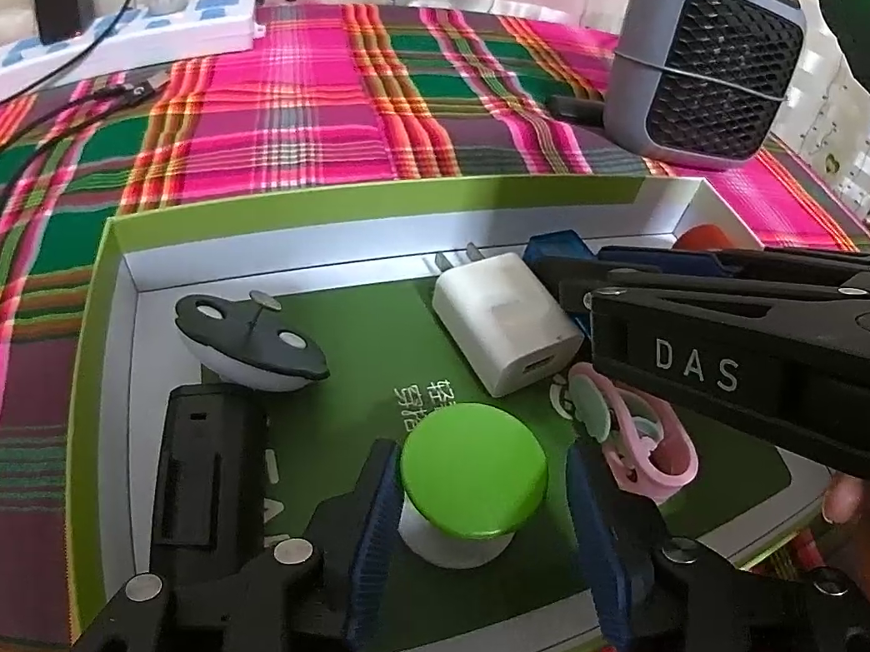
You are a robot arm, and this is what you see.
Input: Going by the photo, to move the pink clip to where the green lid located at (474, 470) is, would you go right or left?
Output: left
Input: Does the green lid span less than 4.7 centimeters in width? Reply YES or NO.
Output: YES.
